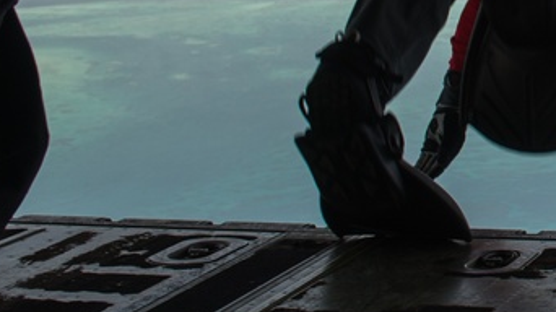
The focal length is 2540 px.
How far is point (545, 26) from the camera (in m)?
3.669
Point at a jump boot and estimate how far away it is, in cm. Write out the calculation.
Location: (368, 153)
Endpoints: (319, 54), (410, 238)
Span in pixels = √((410 − 319)² + (238 − 54)²) = 205 px
Physical span ≈ 31.4 cm
Distance = focal length × physical span ÷ span in pixels = 2540 × 31.4 ÷ 205 = 389.1 cm
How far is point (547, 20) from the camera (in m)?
3.652
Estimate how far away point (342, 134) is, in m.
3.835
